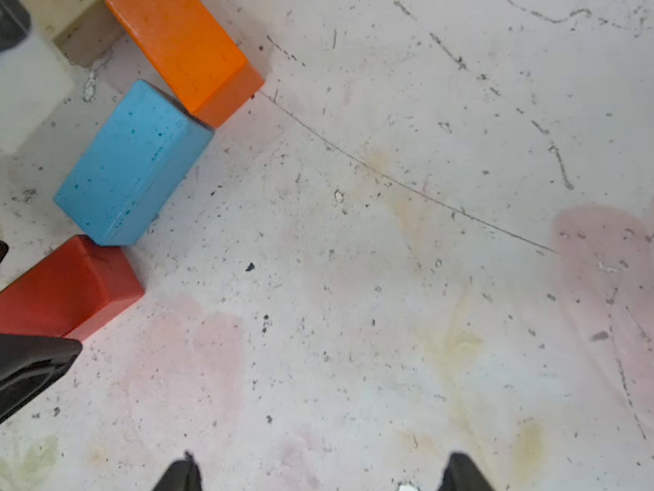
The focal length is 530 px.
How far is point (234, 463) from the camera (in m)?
0.220
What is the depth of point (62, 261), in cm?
20.7
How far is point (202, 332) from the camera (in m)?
0.227
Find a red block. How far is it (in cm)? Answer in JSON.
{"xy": [81, 286], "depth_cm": 20.6}
